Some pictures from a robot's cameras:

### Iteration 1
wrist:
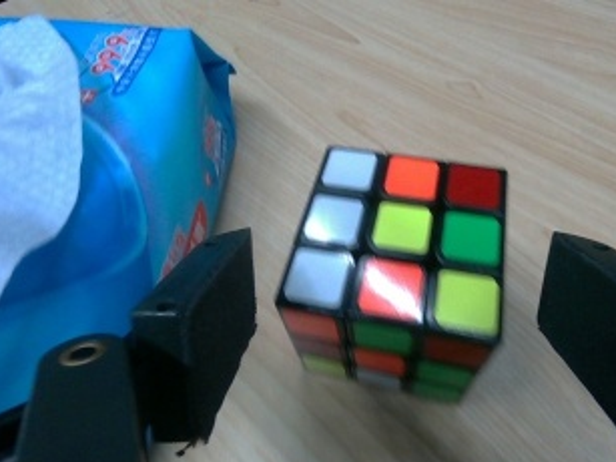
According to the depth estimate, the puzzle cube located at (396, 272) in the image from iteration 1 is 11.0 cm from the camera.

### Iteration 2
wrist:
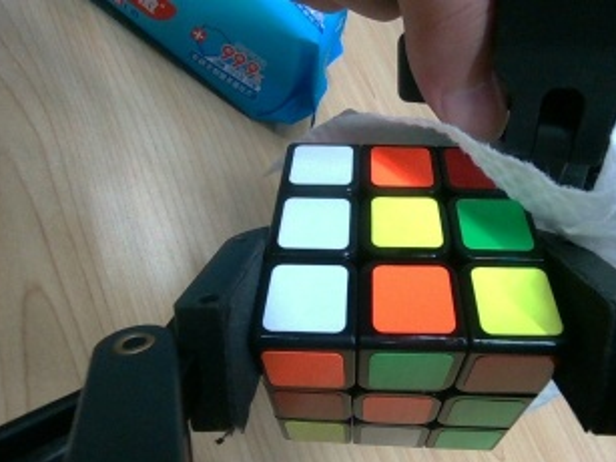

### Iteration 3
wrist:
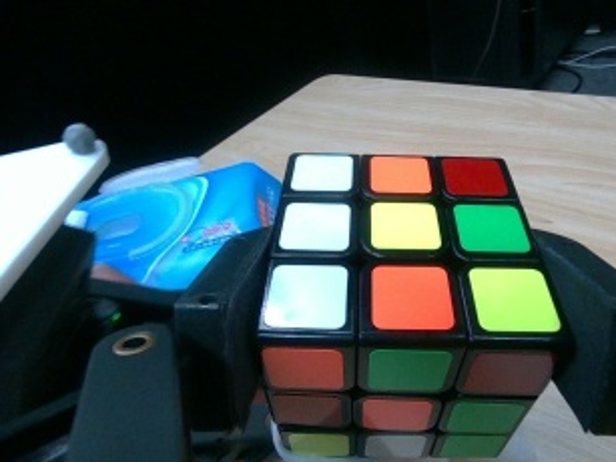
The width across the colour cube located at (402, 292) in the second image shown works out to 5.6 cm.
